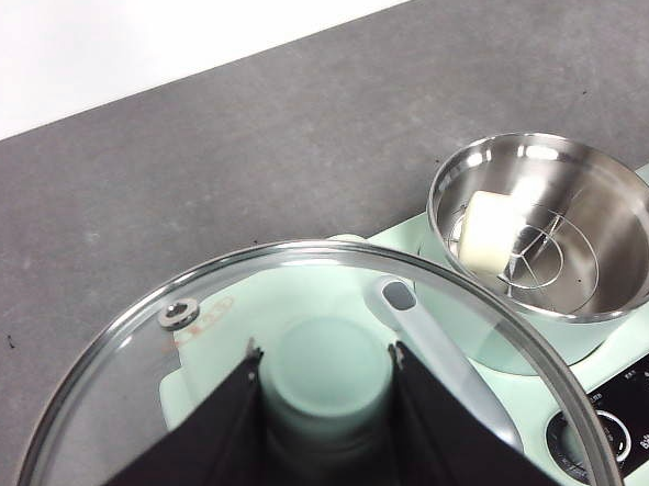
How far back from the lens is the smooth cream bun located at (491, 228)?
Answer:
36.1 cm
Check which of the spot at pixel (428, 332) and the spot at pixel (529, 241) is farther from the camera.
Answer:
the spot at pixel (529, 241)
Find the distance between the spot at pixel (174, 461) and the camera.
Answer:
7.5 cm
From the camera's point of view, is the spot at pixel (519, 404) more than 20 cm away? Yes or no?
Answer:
yes
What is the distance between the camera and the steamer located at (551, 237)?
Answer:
40.5 cm
